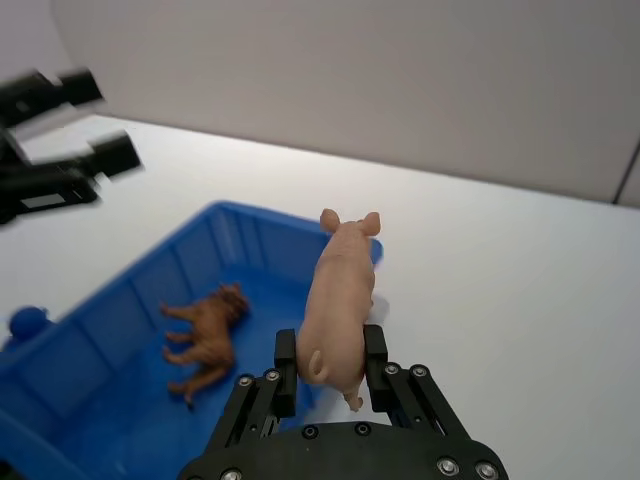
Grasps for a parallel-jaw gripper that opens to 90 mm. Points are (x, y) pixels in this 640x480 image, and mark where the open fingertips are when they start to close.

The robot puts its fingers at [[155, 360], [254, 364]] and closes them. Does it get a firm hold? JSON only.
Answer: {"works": true}

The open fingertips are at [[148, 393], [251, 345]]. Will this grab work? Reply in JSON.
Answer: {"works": true}

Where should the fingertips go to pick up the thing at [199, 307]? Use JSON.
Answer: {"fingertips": [[156, 363], [244, 336]]}

